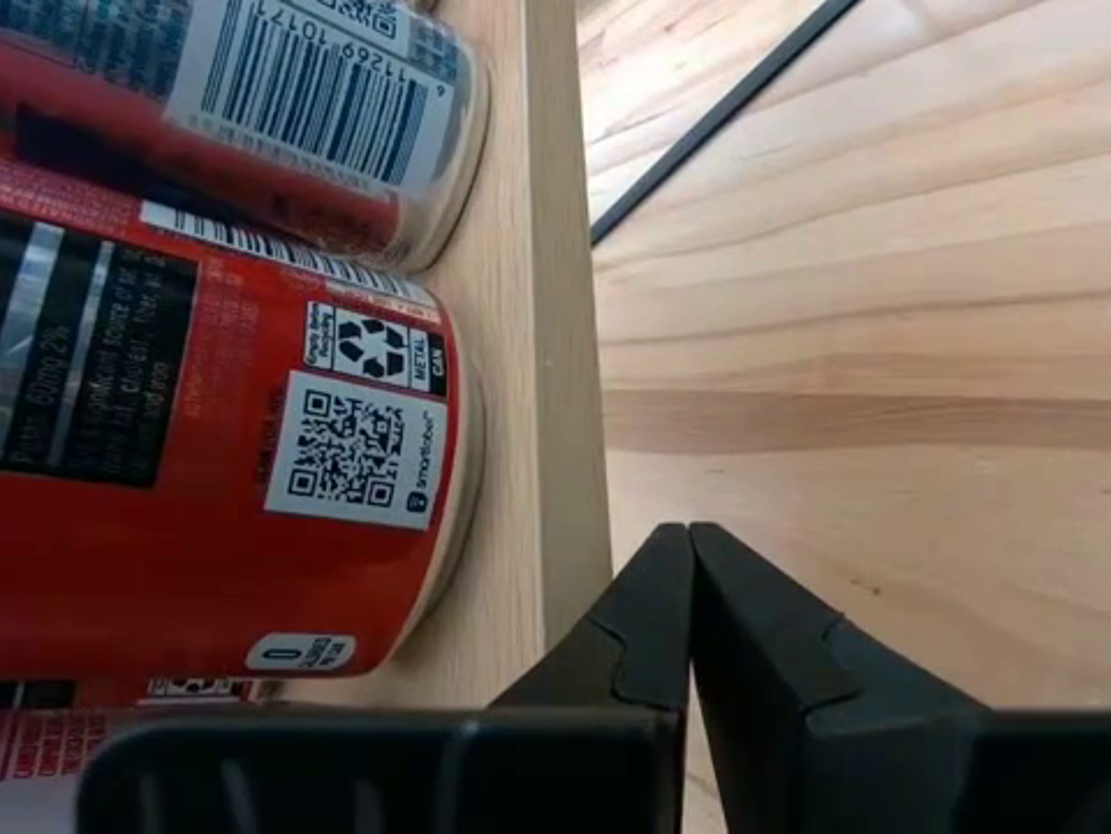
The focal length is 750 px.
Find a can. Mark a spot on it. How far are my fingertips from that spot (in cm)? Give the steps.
Where the fingertips would meet: pixel (692, 550), depth ~ 10.9 cm
Can: pixel (181, 397), depth ~ 8.5 cm
Ahead = object depth - fingertip depth = 8.5 - 10.9 = -2.4 cm
Right of the fingertips ~ -6.1 cm
Down from the fingertips ~ -2.1 cm
Distance = sqrt(ahead**2 + right**2 + down**2) = sqrt((-2.4)**2 + (-6.1)**2 + (-2.1)**2) = 6.9 cm
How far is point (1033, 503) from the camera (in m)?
0.190
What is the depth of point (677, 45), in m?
0.363
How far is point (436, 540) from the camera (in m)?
0.103
